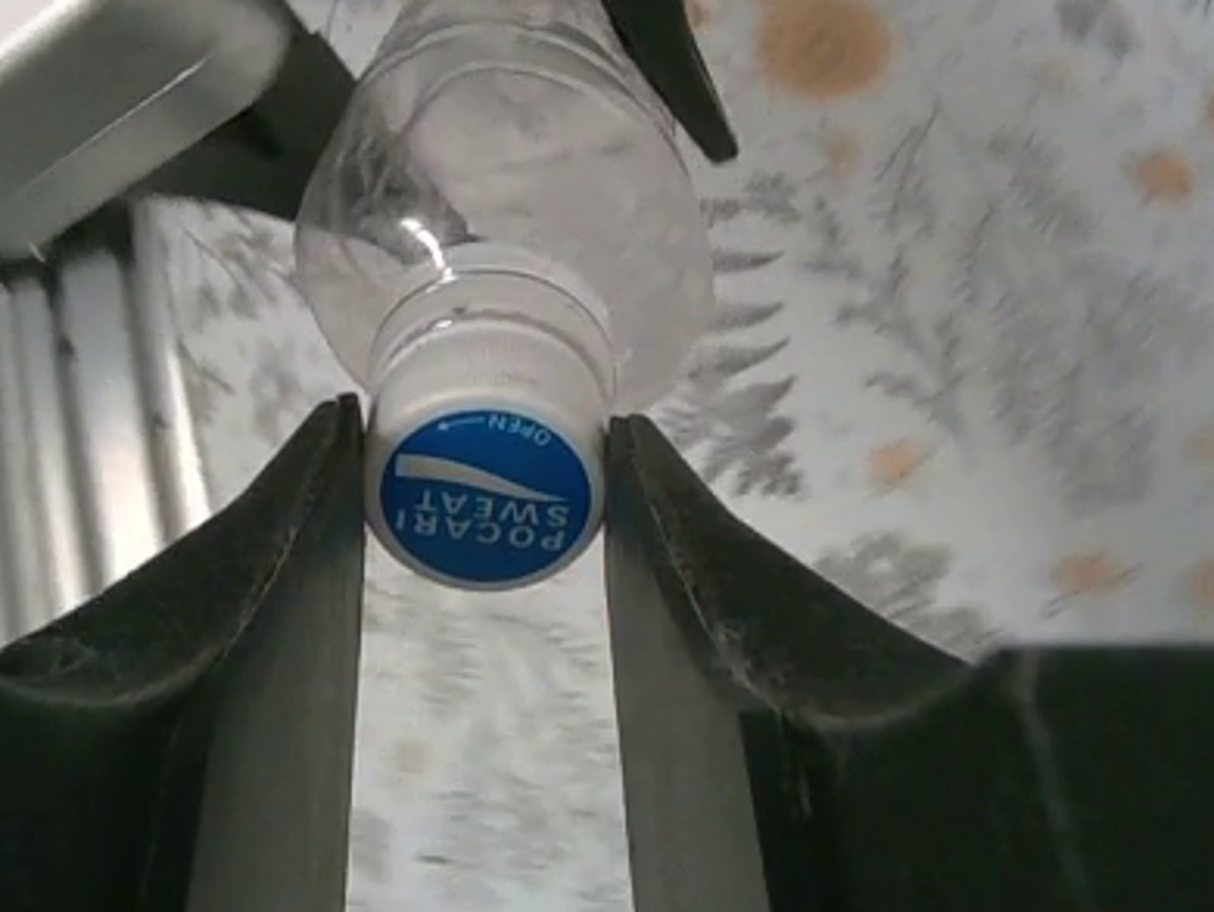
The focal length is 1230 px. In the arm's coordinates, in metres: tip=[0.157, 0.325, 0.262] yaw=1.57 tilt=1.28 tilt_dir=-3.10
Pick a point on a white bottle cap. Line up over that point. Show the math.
White bottle cap: pixel (484, 468)
Spot straight below the gripper: (492, 435)
Offset right in the image ≈ 0.004 m
Offset up in the image ≈ -0.011 m
Image right, in the arm's axes = (cos(yaw), sin(yaw)) = (cos(1.57), sin(1.57)) = (0.001, 1.000)
Image up, in the arm's axes = (-sin(yaw), cos(yaw)) = (-1.000, 0.001)
Move = offset right * image right + offset up * image up = 0.004 * (0.001, 1.000) + (-0.011) * (-1.000, 0.001) = (0.011, 0.004) m
Goal = tip + move = (0.157, 0.325) + (0.011, 0.004) = (0.168, 0.329) m
Length of the move = sqrt(0.011^2 + 0.004^2) = 0.012 m
Lined up before the move (within 0.02 m)? 0.012 < 0.02, so yes
